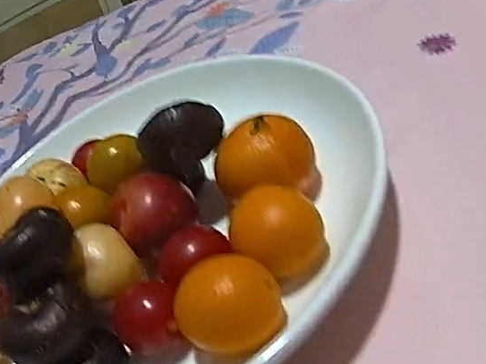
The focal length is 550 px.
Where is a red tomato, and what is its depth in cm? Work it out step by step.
Position in the image: (198, 241)
Edges: (156, 270), (219, 231)
Span in pixels = √((219 − 156)² + (270 − 231)²) = 74 px
True span ≈ 3.0 cm
Depth = focal length × true span ÷ span in pixels = 550 × 3.0 ÷ 74 = 22.3 cm
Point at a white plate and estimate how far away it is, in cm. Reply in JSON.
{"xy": [258, 80], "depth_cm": 30.1}
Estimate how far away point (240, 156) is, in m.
0.231
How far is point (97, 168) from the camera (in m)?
0.293
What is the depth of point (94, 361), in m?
0.207
